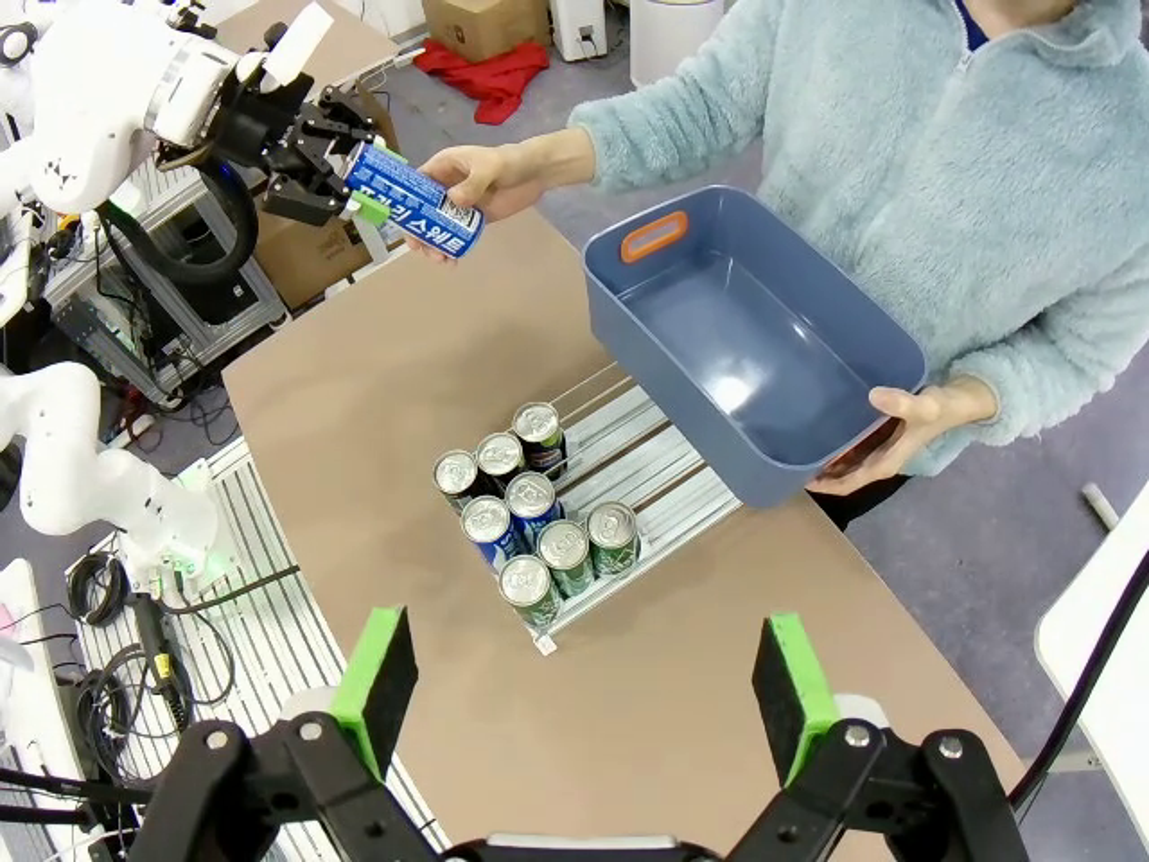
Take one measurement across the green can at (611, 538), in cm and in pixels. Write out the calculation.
Real size ≈ 4.7 cm
Opposite edges: (591, 542), (637, 535)
Size in pixels = √((637 - 591)² + (542 - 535)²) = 47 px
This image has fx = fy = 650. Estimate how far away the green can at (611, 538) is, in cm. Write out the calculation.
Depth = focal length · real size / size in pixels = 650 · 4.7 / 47 = 65.0 cm
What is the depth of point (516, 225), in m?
1.041
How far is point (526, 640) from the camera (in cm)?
73.9
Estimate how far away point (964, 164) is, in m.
0.437
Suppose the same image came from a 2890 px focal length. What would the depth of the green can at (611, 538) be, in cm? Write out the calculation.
Depth = focal length · real size / size in pixels = 2890 · 4.7 / 47 = 289.0 cm
